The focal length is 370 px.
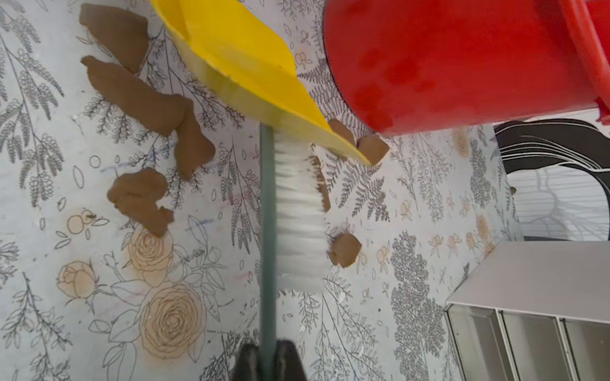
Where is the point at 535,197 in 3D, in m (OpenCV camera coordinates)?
(0.347, 0.006, 0.603)

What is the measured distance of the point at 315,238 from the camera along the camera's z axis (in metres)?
0.113

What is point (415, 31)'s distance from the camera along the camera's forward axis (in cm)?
25.9

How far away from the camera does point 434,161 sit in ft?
1.446

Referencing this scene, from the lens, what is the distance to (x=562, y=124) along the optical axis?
0.554 m

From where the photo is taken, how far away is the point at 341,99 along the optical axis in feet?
1.114

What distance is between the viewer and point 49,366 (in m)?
0.171

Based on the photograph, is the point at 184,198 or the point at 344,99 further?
the point at 344,99

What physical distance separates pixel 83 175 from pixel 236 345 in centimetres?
13.6

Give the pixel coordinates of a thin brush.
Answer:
[296,217]

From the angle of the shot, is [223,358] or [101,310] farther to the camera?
[223,358]

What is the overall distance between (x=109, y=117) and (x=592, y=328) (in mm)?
397

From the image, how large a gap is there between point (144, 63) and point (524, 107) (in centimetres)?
25.8

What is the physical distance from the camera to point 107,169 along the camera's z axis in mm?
194

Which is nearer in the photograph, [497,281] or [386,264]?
[386,264]

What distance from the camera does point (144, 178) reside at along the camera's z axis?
201 mm

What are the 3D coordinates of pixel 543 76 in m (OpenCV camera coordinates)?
(0.143, -0.066, 0.232)

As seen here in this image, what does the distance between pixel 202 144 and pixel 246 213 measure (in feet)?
0.180
